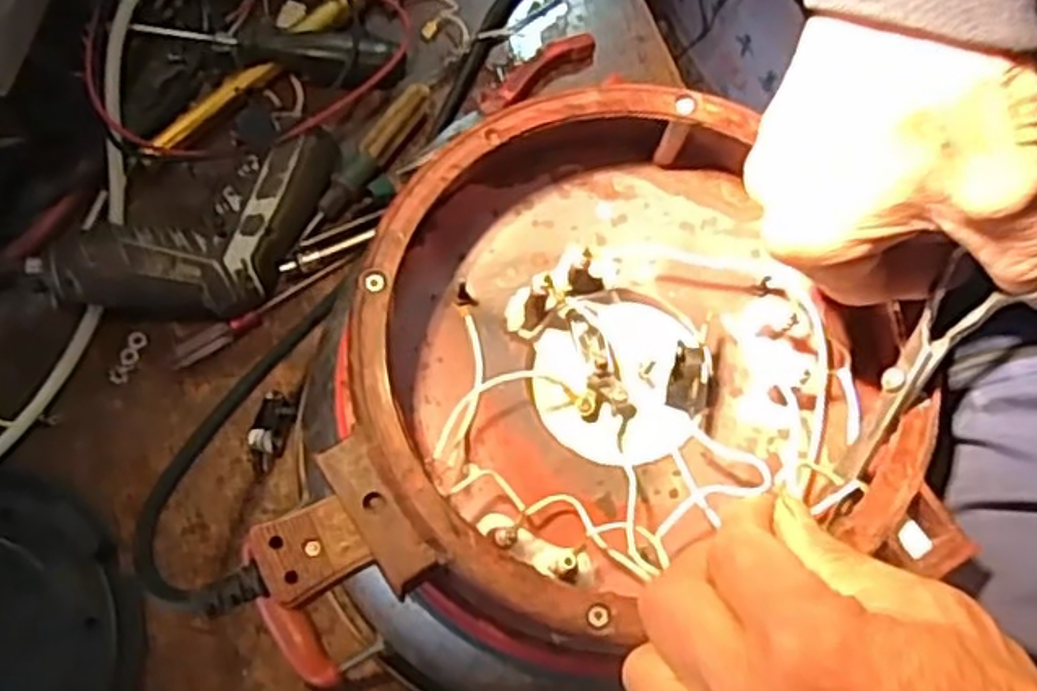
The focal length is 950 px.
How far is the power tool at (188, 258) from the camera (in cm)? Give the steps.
Edges: (43, 279), (337, 152)
True span across the line of sight ≈ 18.0 cm
Span in the image = √((337 - 43)² + (279 - 152)²) = 320 px
Depth = focal length · true span / span in the image = 950 · 18.0 / 320 = 53.4 cm
